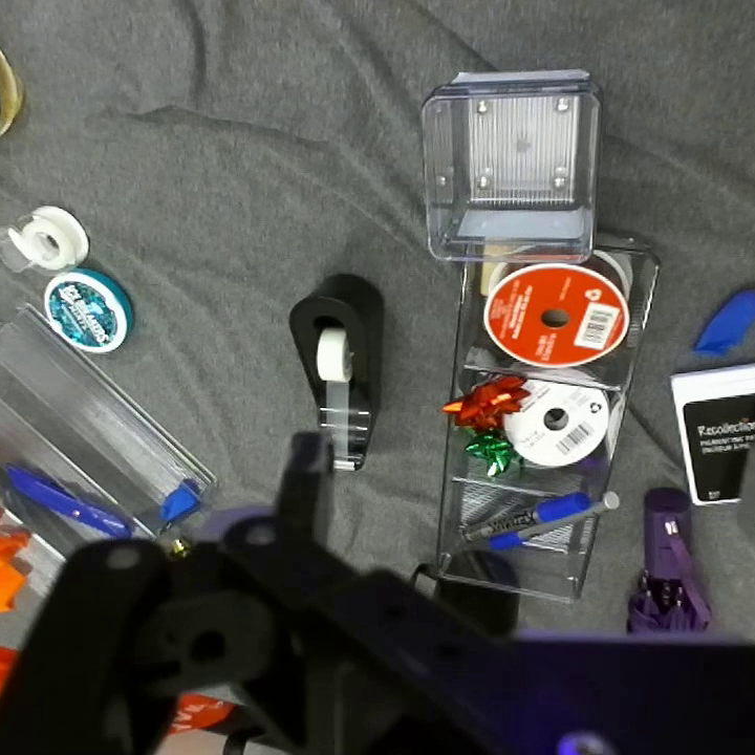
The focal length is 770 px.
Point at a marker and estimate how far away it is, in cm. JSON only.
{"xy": [507, 541], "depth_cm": 70.3}
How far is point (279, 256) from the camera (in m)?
0.623
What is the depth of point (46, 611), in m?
0.096
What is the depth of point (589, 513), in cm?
65.7
